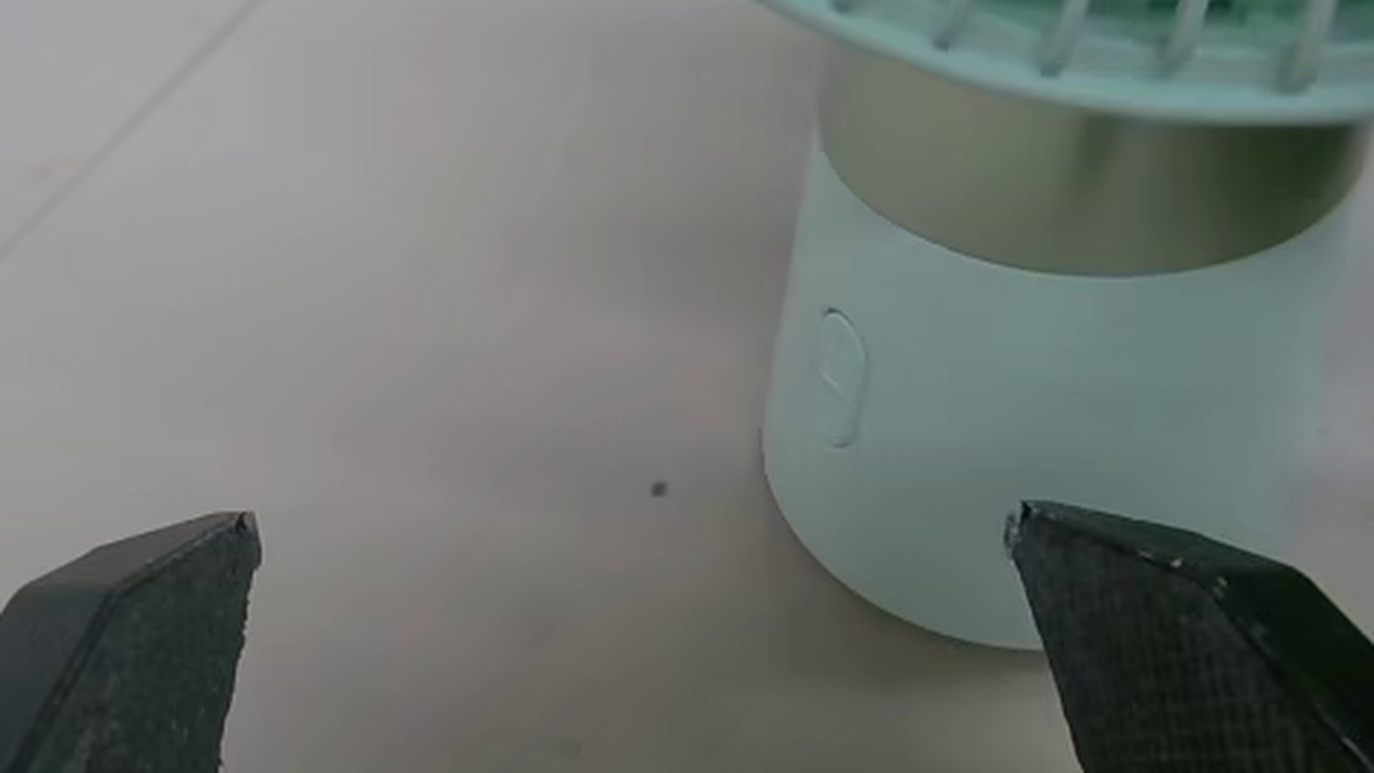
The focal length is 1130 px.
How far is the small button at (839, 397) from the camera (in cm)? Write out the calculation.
Physical span ≈ 1.8 cm
Edge pixels: (839, 311), (839, 446)
Span in pixels = 446 - 311 = 135 px
Depth = focal length × physical span / span in pixels = 1130 × 1.8 / 135 = 15.1 cm
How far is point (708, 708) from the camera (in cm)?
15.5
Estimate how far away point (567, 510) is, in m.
0.183
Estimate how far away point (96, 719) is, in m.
0.067
